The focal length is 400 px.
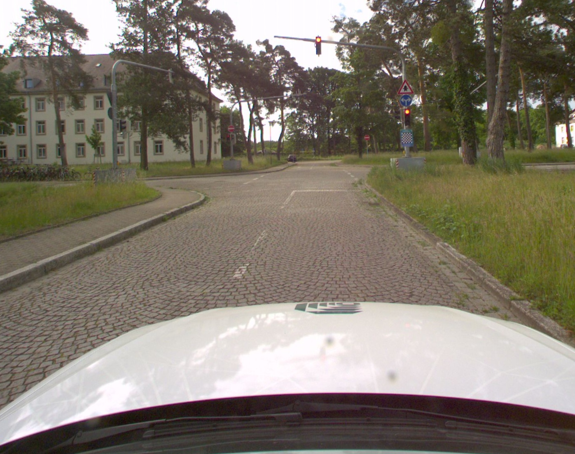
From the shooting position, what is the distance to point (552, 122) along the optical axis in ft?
237

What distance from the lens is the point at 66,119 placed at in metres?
61.1

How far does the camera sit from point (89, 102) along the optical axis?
60357mm

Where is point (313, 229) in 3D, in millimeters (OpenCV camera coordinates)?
(541, 40, 7984)

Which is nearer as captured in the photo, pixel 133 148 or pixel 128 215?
pixel 128 215

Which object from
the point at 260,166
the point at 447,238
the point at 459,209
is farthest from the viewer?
the point at 260,166

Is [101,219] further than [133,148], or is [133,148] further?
[133,148]

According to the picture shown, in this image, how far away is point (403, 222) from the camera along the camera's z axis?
9.08m

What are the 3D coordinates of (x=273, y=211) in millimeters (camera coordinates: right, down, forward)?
(-312, -415, 10429)

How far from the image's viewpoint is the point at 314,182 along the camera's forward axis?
20600 mm

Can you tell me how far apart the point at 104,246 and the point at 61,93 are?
53189mm

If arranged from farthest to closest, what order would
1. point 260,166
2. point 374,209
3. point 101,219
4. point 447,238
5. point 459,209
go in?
1. point 260,166
2. point 374,209
3. point 101,219
4. point 459,209
5. point 447,238

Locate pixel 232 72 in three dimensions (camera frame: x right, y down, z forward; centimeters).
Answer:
(-532, -1475, 3748)

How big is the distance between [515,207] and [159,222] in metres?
8.26

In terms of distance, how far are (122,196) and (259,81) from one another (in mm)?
28361

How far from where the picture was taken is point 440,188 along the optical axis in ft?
28.2

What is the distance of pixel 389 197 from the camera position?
39.8ft

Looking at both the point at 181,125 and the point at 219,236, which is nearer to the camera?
the point at 219,236

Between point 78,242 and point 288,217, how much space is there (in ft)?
13.7

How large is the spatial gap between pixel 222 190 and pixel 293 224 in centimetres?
1114

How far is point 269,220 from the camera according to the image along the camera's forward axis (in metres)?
9.28

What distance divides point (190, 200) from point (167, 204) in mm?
1411

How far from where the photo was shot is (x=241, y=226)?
8640 mm
